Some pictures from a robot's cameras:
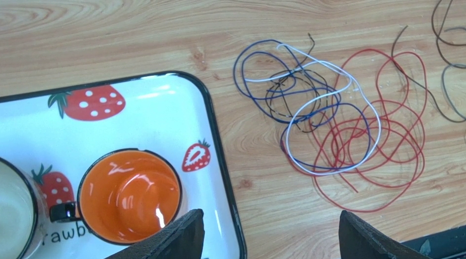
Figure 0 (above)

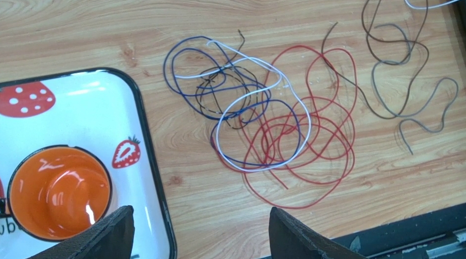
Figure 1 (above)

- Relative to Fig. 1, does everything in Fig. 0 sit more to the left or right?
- right
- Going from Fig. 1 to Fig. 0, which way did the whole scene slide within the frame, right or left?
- right
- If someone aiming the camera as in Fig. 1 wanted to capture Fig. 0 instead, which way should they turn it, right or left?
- left
